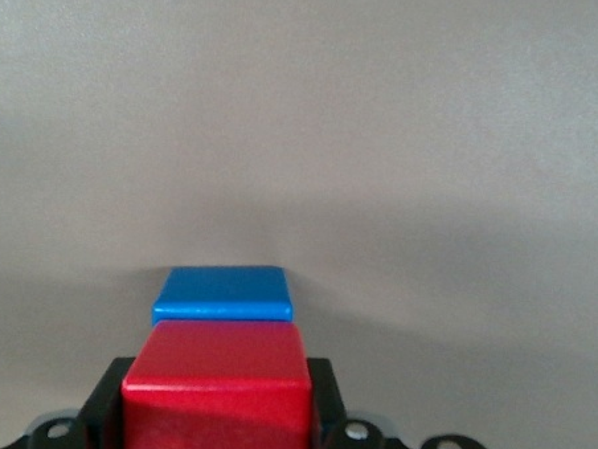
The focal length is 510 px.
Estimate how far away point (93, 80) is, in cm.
20.7
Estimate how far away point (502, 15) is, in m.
0.21
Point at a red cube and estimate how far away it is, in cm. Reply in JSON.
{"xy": [218, 429], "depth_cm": 13.2}
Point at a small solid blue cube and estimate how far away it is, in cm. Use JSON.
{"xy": [225, 293], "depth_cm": 18.5}
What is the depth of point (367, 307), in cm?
22.5
